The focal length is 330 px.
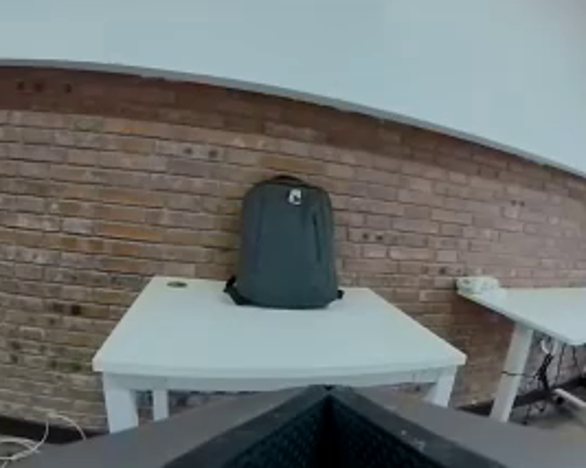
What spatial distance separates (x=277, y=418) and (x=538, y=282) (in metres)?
1.936

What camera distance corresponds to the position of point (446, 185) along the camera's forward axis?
51.05 inches

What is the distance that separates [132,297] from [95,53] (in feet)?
2.625

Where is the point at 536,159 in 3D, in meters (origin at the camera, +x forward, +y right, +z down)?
(1.285, 1.130, -0.349)

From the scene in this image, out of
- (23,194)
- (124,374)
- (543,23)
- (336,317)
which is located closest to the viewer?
(124,374)

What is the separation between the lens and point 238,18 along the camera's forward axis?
35.76 inches

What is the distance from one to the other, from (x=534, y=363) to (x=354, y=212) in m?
1.519

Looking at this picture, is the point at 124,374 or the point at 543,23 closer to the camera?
the point at 124,374

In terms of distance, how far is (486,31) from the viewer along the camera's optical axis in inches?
42.59

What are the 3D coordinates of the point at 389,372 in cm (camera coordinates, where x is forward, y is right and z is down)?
(66.5, 20.6, 30.2)

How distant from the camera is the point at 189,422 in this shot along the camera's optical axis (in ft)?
0.275

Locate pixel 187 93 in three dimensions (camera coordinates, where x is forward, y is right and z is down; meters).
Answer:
(1.053, -0.363, -0.476)

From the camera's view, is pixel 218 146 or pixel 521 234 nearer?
pixel 218 146

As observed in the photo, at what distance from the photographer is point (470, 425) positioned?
0.249 feet

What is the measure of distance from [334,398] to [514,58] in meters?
1.600

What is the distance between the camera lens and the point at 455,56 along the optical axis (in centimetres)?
107.1

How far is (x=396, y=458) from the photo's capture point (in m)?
0.072

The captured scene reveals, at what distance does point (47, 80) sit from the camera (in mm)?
946

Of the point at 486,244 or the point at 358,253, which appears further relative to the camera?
the point at 486,244

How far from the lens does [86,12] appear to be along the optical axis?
0.813m

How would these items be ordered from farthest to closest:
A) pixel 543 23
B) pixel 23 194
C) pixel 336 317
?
pixel 543 23 > pixel 23 194 > pixel 336 317

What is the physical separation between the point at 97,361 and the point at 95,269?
62.9 centimetres

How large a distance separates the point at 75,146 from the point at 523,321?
5.443 ft
